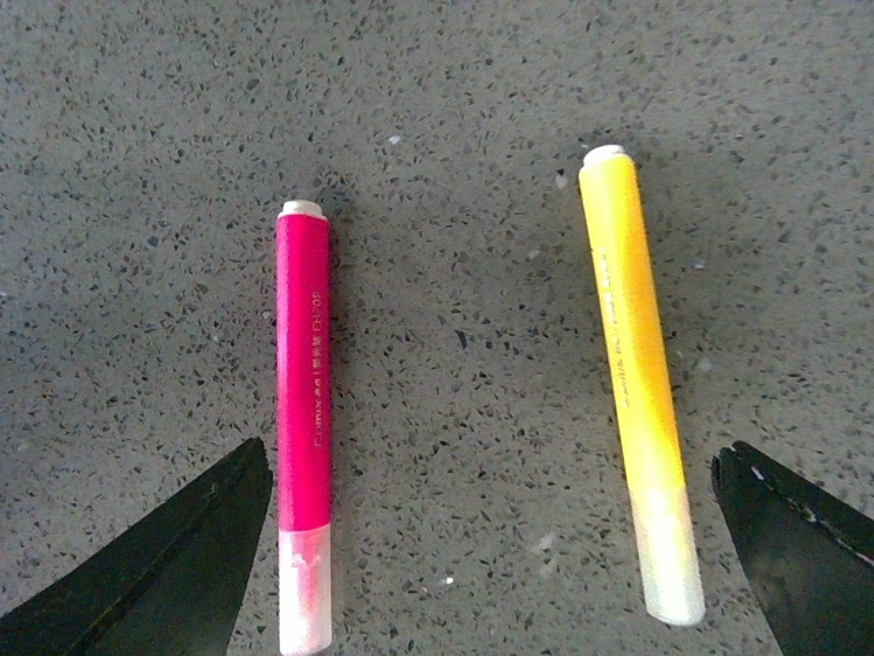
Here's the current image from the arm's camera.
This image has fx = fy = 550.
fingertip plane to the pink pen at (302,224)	78 mm.
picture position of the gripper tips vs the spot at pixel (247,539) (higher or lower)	Higher.
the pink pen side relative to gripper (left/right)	Left.
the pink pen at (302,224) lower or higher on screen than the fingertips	Higher.
